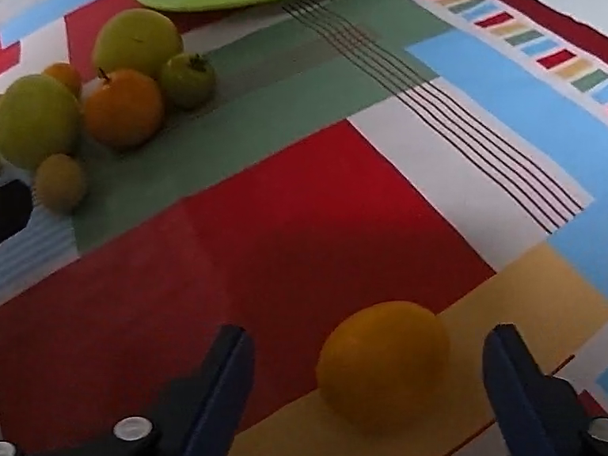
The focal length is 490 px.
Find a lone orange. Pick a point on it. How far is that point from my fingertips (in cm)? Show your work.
Where the fingertips would meet: at (372, 336), depth ≈ 12.9 cm
Lone orange: at (383, 366), depth ≈ 11.8 cm
Forward = object depth - fingertip depth = 11.8 - 12.9 = -1.1 cm
Right of the fingertips ≈ 0.3 cm
Down from the fingertips ≈ 0.5 cm
Total distance = √(forward² + right² + down²) = √((-1.1)² + 0.3² + 0.5²) = 1.2 cm
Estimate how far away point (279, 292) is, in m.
0.163
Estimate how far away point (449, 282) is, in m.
0.161
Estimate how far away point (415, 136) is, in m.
0.209
